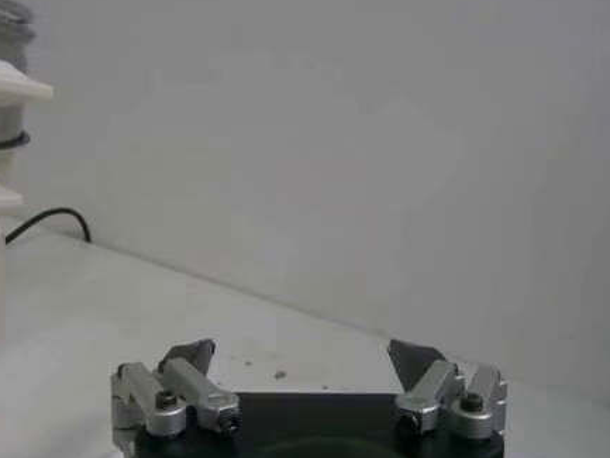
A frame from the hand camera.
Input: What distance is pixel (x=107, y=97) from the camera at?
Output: around 545 millimetres
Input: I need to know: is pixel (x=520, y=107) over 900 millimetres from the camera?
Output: no
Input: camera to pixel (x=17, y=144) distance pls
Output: around 288 millimetres
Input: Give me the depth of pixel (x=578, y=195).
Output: around 455 millimetres
